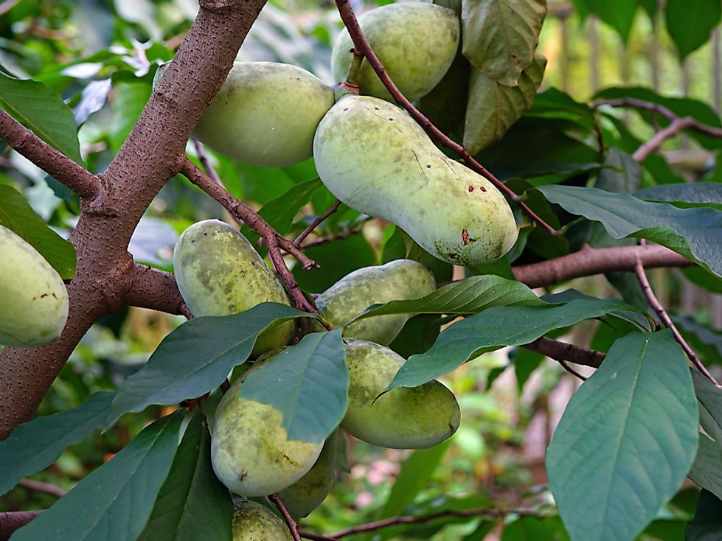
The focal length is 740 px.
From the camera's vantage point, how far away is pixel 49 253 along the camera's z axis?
0.49m

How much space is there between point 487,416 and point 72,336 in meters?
3.24

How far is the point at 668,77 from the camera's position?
17.5ft

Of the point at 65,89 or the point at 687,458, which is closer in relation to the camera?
the point at 687,458

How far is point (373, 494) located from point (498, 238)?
2.66 m

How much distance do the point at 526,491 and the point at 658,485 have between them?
811 millimetres

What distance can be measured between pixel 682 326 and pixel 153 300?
27.4 inches

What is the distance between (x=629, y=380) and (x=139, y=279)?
12.6 inches

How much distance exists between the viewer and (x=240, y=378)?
437mm

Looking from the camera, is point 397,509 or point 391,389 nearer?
point 391,389

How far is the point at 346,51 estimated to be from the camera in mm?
560

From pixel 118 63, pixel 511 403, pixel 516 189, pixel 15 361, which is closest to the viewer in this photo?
pixel 15 361

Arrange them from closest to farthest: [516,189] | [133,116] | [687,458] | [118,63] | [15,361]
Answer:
[687,458]
[15,361]
[516,189]
[118,63]
[133,116]

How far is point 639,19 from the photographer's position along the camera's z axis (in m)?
4.69

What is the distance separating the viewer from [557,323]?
0.43m

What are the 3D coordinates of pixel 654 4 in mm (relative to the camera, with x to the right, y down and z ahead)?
(414, -375, 1036)

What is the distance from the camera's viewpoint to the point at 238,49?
0.50m

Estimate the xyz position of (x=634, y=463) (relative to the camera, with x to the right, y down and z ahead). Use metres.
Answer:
(0.13, 0.09, 0.34)

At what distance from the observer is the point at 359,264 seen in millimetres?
779

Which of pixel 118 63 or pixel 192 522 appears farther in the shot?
pixel 118 63

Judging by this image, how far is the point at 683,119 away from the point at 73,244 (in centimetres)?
77

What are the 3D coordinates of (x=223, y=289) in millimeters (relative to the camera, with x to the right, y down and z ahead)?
(-87, 12, 467)

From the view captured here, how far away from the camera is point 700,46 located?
1.07m
